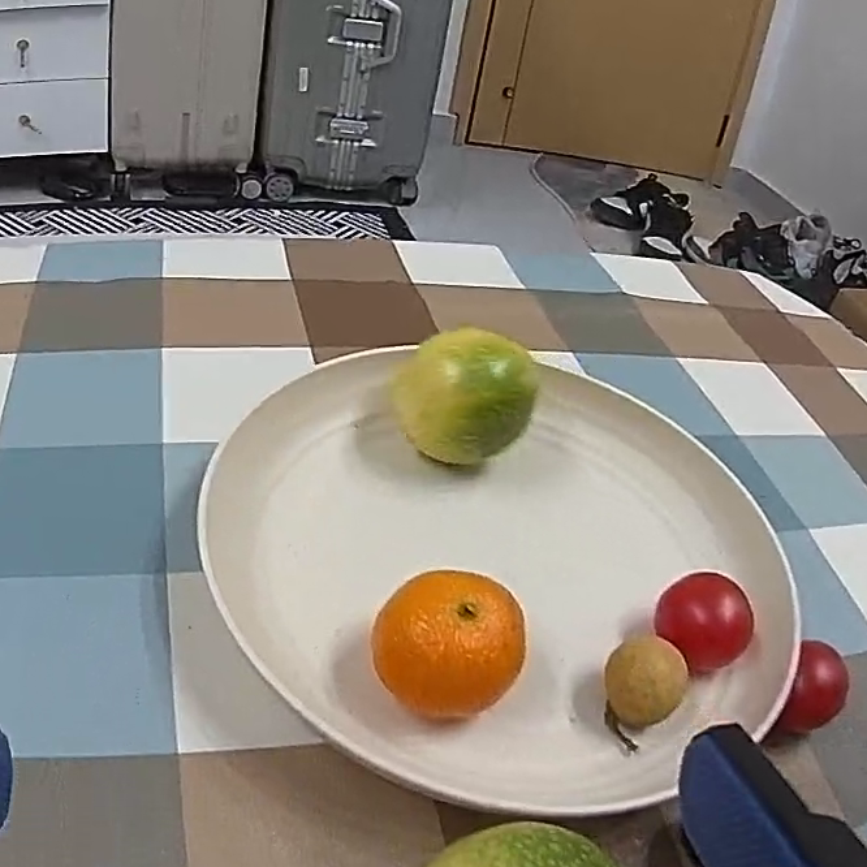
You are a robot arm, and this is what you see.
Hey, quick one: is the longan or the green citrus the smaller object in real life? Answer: longan
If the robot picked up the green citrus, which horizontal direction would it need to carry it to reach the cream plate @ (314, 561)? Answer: left
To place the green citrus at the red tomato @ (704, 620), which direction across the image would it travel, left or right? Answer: right
